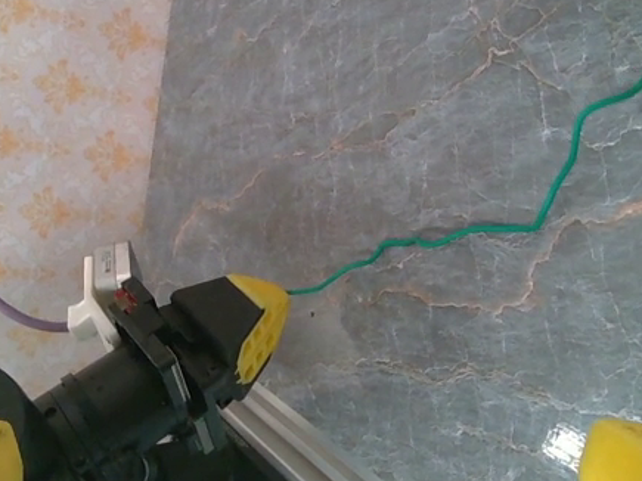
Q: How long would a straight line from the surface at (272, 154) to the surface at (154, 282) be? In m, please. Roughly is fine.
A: About 0.25 m.
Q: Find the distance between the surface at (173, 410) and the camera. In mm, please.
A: About 296 mm.
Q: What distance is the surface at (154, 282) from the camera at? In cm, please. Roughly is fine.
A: About 62 cm.
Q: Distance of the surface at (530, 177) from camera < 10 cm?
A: Nope.
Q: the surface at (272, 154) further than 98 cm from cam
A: Nope.
